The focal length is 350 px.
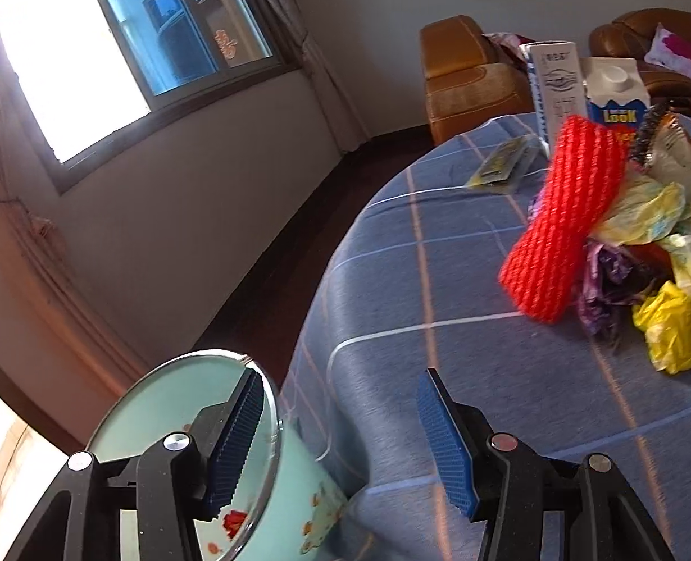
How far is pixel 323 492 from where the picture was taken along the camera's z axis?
225 millimetres

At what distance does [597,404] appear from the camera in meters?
0.12

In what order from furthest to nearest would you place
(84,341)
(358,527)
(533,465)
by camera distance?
(84,341) → (358,527) → (533,465)

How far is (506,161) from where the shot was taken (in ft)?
1.01

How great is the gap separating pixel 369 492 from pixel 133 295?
112.1 cm

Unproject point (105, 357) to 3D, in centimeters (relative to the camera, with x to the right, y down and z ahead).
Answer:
(-66.4, 21.0, 77.5)

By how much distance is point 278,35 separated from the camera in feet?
6.15

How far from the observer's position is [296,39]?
1905mm

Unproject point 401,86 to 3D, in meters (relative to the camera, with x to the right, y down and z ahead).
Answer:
(0.409, -1.395, 2.190)

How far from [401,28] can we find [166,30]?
1.53 metres

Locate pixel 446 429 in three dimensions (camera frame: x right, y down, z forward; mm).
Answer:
(27, 40, 85)

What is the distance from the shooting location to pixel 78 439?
0.72 m

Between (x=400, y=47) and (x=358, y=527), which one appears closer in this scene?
(x=358, y=527)

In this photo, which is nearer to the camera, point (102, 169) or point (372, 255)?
point (372, 255)

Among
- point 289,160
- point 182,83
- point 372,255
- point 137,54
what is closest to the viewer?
point 372,255

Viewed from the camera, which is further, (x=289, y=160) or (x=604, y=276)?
(x=289, y=160)

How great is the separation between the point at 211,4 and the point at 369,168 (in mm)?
1556

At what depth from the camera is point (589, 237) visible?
5.52 inches

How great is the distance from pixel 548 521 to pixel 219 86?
5.929 ft

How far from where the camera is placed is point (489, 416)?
0.14 meters

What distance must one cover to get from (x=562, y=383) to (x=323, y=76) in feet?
7.96

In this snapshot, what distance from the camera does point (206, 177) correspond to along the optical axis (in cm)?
133.6

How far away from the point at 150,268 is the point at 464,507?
1238mm
